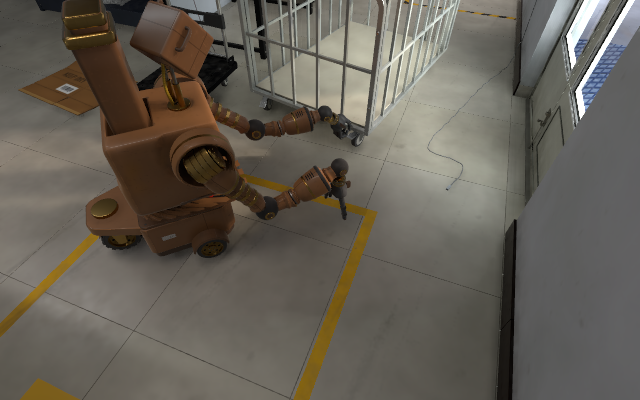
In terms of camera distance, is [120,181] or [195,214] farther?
[195,214]

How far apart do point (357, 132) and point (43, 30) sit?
9.947ft

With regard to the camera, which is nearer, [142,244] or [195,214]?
[195,214]

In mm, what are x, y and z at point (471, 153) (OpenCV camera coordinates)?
(865, -265, 2095)

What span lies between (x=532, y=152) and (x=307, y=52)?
135.0 centimetres

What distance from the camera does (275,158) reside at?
205.4 cm

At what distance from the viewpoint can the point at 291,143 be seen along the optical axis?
2.145m

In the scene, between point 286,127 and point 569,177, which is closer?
point 569,177

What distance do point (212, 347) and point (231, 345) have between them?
0.225 ft

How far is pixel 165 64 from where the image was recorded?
3.815ft

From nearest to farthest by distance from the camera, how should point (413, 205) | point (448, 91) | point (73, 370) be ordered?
point (73, 370)
point (413, 205)
point (448, 91)

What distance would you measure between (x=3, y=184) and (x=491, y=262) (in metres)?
2.433

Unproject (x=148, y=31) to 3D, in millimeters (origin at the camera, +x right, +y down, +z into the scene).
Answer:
(-514, -505, 1100)

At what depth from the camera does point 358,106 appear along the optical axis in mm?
2122

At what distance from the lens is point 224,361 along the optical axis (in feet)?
4.302

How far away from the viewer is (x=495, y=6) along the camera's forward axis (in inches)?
141.67

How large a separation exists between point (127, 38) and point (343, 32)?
1.808 meters

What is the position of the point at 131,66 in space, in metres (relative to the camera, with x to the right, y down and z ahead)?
(-1.411, -0.999, 2.746)

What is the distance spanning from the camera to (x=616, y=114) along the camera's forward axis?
3.276ft

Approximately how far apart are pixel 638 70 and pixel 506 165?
1.108 meters

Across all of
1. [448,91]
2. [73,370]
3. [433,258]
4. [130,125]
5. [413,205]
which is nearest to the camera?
[130,125]

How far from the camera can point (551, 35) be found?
2.187m

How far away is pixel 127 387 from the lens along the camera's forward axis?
125.1 cm
